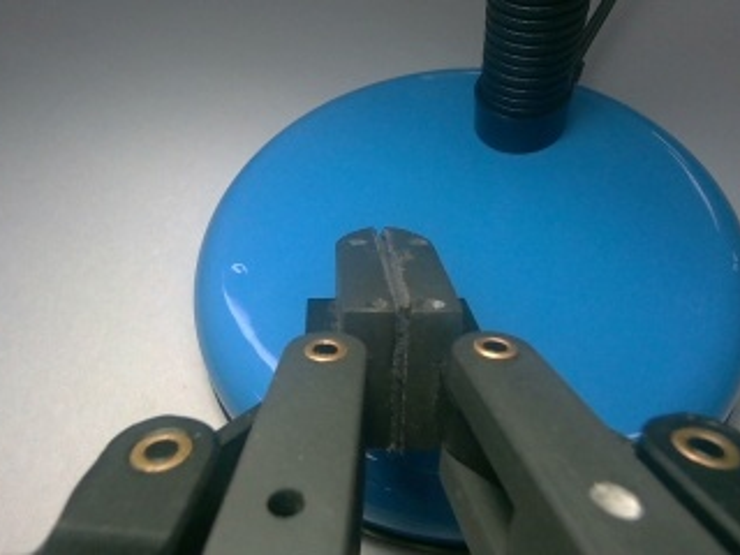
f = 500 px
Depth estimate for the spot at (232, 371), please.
112 millimeters
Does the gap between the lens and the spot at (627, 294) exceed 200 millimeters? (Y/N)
N
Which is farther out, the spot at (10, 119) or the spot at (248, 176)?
the spot at (10, 119)
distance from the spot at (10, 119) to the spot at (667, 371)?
262 millimeters
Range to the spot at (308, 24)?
220 millimeters
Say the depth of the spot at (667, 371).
102 millimeters
